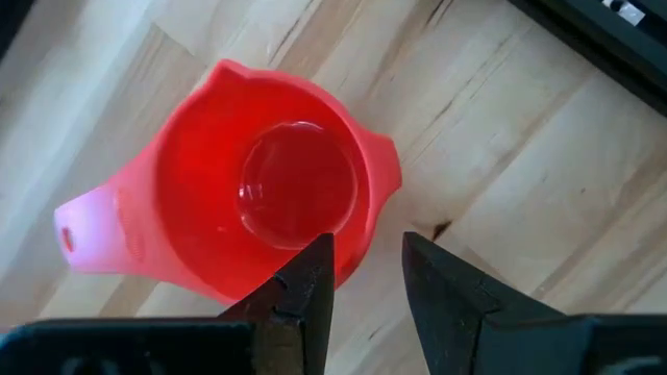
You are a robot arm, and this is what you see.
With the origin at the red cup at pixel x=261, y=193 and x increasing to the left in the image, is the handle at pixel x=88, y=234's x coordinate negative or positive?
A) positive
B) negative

A

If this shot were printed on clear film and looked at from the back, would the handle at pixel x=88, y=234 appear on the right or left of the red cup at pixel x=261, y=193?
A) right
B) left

A

